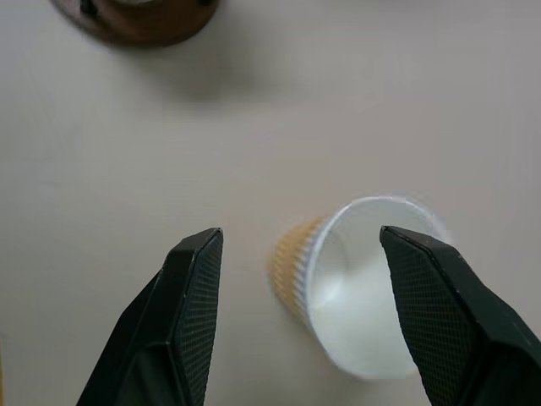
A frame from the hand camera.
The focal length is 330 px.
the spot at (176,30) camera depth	197 millimeters.
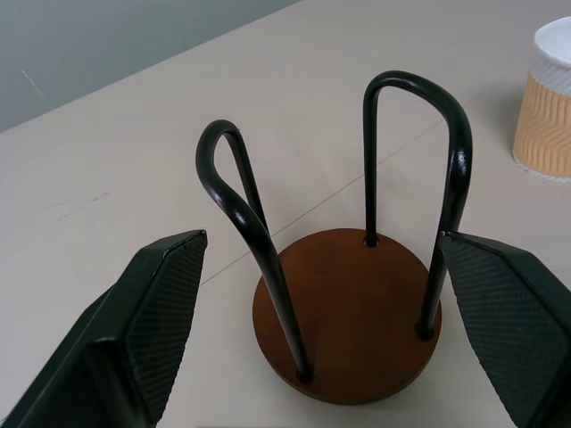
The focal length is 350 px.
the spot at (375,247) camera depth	228 millimeters.
